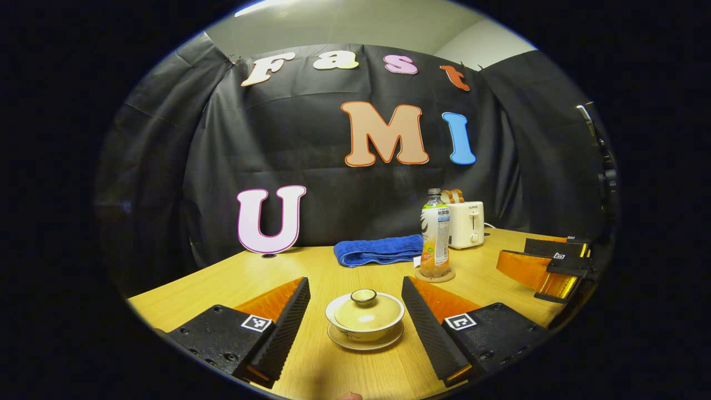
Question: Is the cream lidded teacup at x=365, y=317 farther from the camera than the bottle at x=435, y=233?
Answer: No.

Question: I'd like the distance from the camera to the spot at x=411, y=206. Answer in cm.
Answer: I'd estimate 69.4 cm.

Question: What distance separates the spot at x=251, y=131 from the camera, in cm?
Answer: I'd estimate 62.7 cm.

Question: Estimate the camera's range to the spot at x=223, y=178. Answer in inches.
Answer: The camera is 23.3 in from the spot at x=223, y=178.

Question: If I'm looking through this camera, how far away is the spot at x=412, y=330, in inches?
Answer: About 6.2 in from the camera.

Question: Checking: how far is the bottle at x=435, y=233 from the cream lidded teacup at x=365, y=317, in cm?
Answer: My estimate is 21.6 cm.

